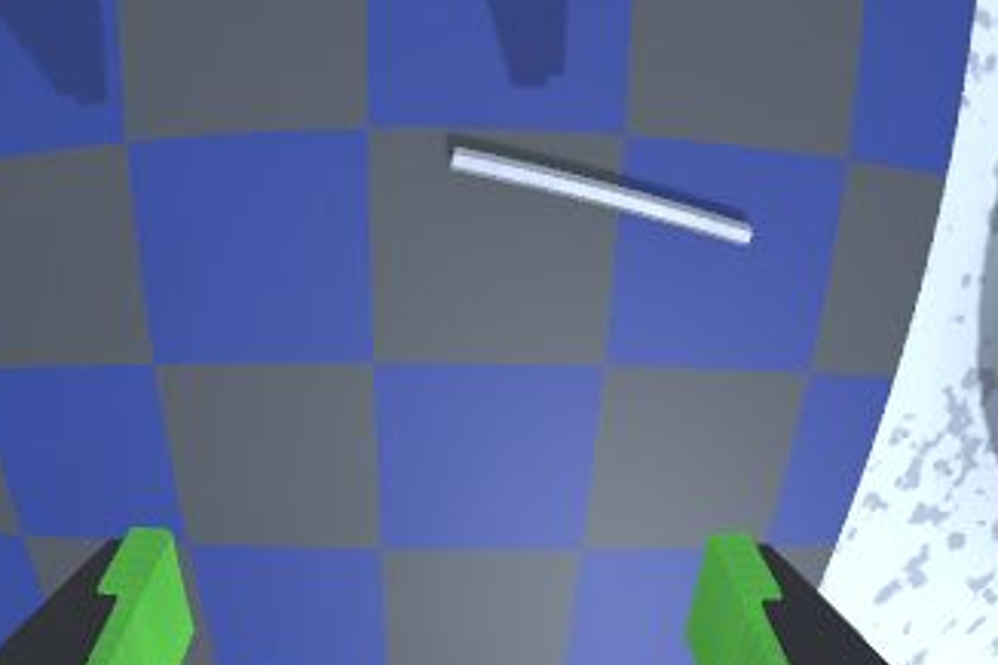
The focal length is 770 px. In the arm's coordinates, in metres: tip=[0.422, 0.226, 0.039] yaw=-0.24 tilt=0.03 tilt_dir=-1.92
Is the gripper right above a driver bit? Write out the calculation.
Driver bit: pixel (598, 194)
Where the gripper would land: (442, 368)
Gap right in the picture ≈ 0.032 m
Gap up in the picture ≈ 0.042 m
Picture right, in the arm's axes = (cos(yaw), sin(yaw)) = (cos(-0.24), sin(-0.24)) = (0.971, -0.238)
Picture up, in the arm's axes = (-sin(yaw), cos(yaw)) = (0.238, 0.971)
Move = gap right × picture right + gap up × picture up = 0.032 × (0.971, -0.238) + 0.042 × (0.238, 0.971) = (0.041, 0.033) m
Goal = tip + move = (0.422, 0.226) + (0.041, 0.033) = (0.463, 0.259) m
Distance to move = √(0.041² + 0.033²) = 0.053 m
Lined up (within 0.02 m)? 0.053 ≥ 0.02, so no
